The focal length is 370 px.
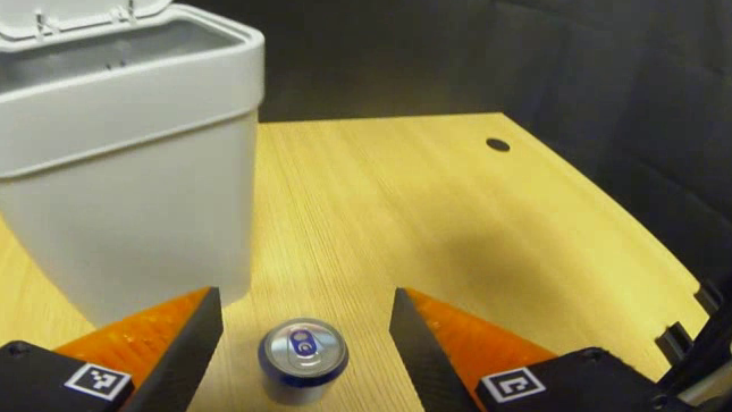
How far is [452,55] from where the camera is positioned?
0.672 metres

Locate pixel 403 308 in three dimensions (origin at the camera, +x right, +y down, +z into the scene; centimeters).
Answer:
(1.7, 5.1, 15.3)

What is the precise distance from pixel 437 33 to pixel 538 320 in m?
0.576

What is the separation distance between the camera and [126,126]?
0.528 ft

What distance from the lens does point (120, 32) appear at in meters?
0.258

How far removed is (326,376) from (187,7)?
39.3cm

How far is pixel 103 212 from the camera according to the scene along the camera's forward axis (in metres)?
0.187

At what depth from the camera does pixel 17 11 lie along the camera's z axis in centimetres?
16.3

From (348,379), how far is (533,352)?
0.276 m

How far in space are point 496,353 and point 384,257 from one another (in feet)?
1.199

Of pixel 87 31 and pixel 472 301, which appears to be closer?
pixel 87 31

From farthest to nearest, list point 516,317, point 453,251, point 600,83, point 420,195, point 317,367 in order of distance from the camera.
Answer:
point 600,83
point 420,195
point 453,251
point 516,317
point 317,367

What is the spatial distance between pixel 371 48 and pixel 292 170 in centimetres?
28.7

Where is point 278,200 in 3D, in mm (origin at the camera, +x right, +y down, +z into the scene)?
(-125, -8, 513)

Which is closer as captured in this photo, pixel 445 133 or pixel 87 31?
pixel 87 31

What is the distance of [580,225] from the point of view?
569 mm

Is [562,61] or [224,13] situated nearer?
[224,13]

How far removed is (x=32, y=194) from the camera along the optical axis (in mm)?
141

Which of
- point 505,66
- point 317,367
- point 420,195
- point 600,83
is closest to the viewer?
point 317,367

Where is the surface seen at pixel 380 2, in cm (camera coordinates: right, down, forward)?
(3.7, -37.4, 51.3)

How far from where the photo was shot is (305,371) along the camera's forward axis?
223mm

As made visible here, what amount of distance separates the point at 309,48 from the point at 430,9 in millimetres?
239

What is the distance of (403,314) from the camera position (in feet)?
0.495
